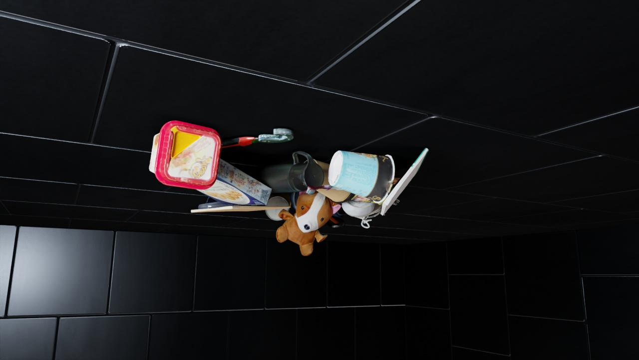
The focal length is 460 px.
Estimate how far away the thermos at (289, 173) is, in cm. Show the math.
Edge pixels: (261, 180), (323, 170)
Physical span across the line of sight: about 14.7 cm
Span in pixels = sqrt((323 - 261)^2 + (180 - 170)^2) = 63 px
Depth = focal length * physical span / span in pixels = 460 * 14.7 / 63 = 107.3 cm
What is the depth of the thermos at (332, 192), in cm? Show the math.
Edge pixels: (315, 160), (348, 200)
Physical span across the line of sight: about 12.6 cm
Span in pixels = sqrt((348 - 315)^2 + (200 - 160)^2) = 52 px
Depth = focal length * physical span / span in pixels = 460 * 12.6 / 52 = 111.5 cm
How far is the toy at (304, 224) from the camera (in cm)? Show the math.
Edge pixels: (331, 200), (301, 254)
Physical span across the line of sight: about 16.4 cm
Span in pixels = sqrt((331 - 301)^2 + (254 - 200)^2) = 62 px
Depth = focal length * physical span / span in pixels = 460 * 16.4 / 62 = 121.7 cm
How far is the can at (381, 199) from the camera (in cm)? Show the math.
Edge pixels: (351, 198), (395, 182)
Physical span across the line of sight: about 11.6 cm
Span in pixels = sqrt((395 - 351)^2 + (198 - 182)^2) = 47 px
Depth = focal length * physical span / span in pixels = 460 * 11.6 / 47 = 113.5 cm
